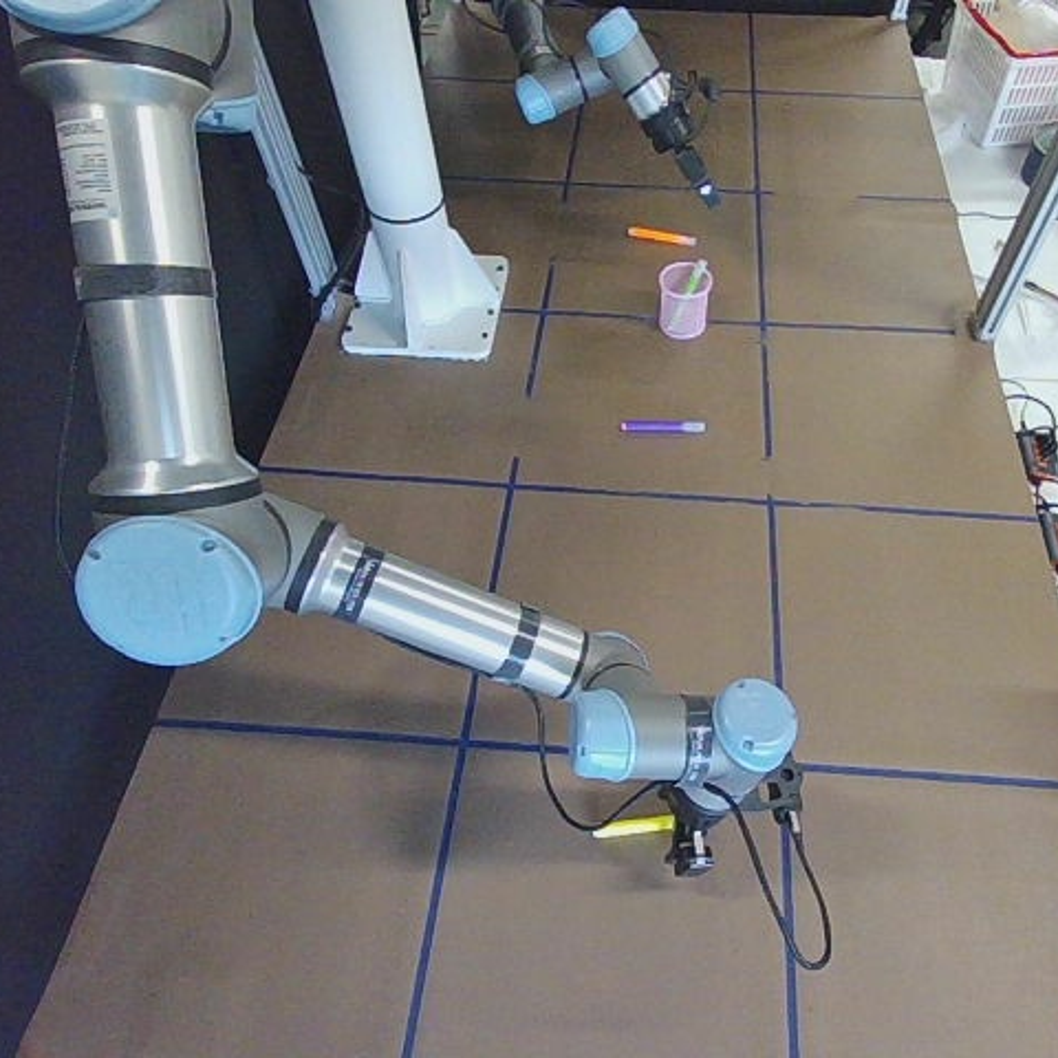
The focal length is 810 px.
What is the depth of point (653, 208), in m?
1.658
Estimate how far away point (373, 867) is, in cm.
93.9
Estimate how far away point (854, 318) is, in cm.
147.3
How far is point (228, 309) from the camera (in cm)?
132.6
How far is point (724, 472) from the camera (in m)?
1.268
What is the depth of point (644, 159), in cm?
176.5
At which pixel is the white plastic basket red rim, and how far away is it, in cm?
(1015, 69), 180.4 cm
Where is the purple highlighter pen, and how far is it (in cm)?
(627, 426), 131.8 cm
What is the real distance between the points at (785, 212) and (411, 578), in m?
1.233
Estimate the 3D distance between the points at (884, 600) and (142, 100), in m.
0.995
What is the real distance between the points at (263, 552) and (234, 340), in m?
0.887
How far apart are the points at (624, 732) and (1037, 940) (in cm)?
57.3
